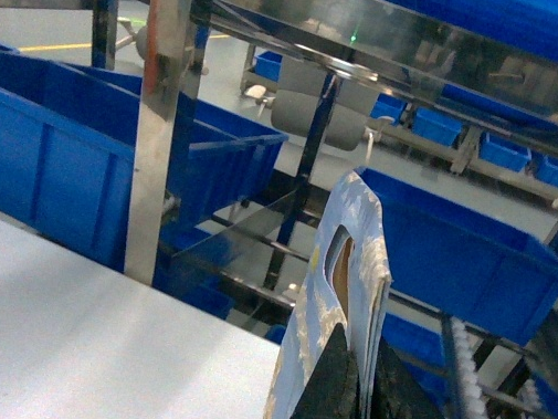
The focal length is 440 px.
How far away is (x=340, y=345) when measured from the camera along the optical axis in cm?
8.3

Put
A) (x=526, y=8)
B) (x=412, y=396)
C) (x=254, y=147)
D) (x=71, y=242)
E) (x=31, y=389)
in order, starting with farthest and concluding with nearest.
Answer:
(x=254, y=147) → (x=71, y=242) → (x=31, y=389) → (x=526, y=8) → (x=412, y=396)

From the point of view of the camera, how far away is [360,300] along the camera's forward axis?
90 mm

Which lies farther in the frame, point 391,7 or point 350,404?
point 391,7

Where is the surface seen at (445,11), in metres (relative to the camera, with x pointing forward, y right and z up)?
(0.335, 0.127, 0.151)

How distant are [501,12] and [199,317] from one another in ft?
1.32

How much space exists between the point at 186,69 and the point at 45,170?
304mm

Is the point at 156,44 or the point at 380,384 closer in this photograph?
the point at 380,384

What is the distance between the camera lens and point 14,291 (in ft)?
1.55

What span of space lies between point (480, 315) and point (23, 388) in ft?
2.43

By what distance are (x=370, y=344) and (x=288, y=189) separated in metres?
1.10

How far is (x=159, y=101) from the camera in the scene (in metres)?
0.41

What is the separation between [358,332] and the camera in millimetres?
85

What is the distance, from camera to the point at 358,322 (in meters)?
0.09

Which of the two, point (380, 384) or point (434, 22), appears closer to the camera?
point (380, 384)

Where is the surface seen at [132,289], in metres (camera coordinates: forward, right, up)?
(0.508, -0.165, -0.091)

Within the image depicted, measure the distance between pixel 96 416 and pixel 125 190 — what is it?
0.28m

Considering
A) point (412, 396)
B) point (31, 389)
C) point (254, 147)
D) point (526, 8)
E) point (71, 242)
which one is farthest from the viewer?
point (254, 147)

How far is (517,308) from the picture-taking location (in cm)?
78.3

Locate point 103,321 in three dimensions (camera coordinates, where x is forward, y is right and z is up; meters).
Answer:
(0.463, -0.180, -0.116)

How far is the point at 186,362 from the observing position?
1.445ft

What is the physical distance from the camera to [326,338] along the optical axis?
113 millimetres

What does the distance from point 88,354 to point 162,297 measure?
102mm
